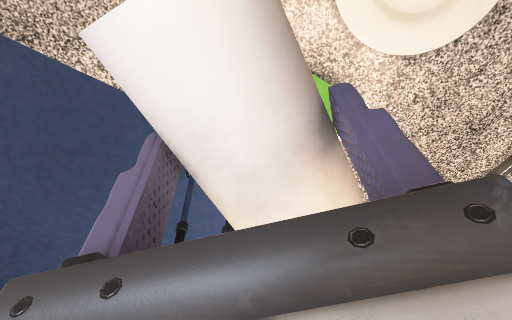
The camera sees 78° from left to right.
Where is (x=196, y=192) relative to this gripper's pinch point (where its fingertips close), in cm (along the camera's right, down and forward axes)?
(-33.3, 20.0, 164.8)

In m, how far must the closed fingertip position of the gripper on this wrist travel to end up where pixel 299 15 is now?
0.348

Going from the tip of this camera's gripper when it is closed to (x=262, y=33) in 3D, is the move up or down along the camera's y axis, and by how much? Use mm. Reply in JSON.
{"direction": "up", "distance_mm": 25}

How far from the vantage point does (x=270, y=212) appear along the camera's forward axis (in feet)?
0.427

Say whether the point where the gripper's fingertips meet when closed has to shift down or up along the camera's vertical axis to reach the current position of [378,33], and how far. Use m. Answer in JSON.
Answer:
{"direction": "up", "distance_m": 0.160}

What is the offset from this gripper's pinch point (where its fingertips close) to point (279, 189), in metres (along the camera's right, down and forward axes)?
(0.012, 0.028, -0.028)

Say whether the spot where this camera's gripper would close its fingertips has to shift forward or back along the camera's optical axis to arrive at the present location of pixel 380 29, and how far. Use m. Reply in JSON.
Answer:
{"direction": "forward", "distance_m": 0.290}

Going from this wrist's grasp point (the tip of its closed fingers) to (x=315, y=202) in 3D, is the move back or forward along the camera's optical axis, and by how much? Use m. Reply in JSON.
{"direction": "back", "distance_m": 0.019}

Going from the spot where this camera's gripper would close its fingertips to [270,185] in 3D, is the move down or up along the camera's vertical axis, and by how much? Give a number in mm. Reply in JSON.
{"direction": "down", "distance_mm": 26}

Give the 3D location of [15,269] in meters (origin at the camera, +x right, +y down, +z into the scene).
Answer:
(-1.602, 0.730, 2.124)

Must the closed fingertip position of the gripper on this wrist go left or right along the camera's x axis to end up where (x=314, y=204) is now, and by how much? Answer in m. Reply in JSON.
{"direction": "right", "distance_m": 0.027}

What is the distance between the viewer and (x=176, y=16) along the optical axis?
8.8 cm

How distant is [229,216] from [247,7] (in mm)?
86

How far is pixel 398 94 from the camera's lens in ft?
1.686

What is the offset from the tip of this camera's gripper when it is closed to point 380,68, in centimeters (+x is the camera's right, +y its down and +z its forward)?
(19.3, -12.4, 33.6)

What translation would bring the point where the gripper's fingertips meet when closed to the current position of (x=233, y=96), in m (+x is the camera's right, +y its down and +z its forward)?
(-0.005, -0.004, -0.049)

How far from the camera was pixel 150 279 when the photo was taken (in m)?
0.064

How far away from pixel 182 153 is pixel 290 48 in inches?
2.20

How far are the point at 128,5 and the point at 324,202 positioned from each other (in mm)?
101

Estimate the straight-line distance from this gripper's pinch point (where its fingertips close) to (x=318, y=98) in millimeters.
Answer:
35
